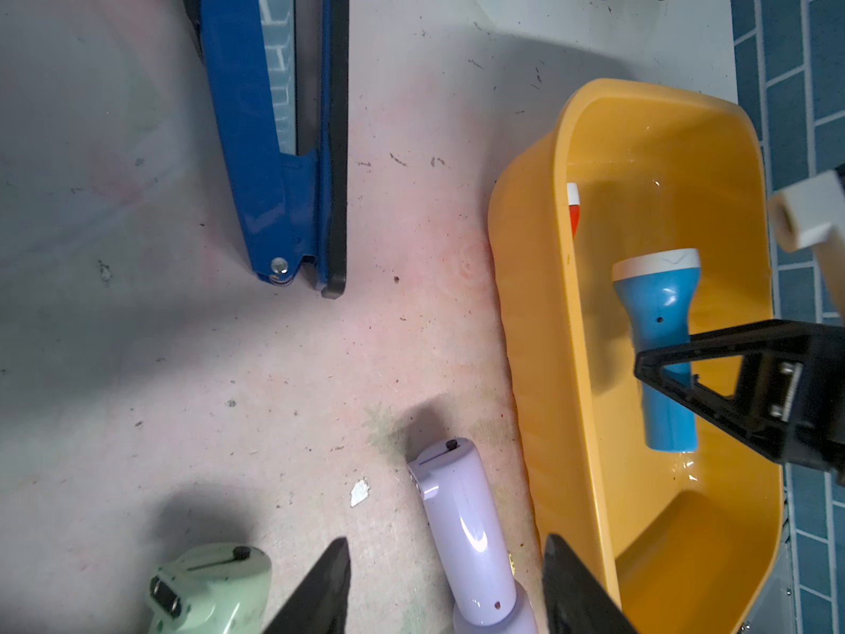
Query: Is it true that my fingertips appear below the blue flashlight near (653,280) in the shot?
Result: Yes.
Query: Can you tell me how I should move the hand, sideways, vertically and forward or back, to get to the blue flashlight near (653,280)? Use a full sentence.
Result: To bring the fingertips to the blue flashlight near (653,280), the gripper must move 12.5 centimeters right, 2.0 centimeters up and 14.4 centimeters forward.
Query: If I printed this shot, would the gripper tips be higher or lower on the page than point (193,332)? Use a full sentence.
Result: The gripper tips are lower in the shot.
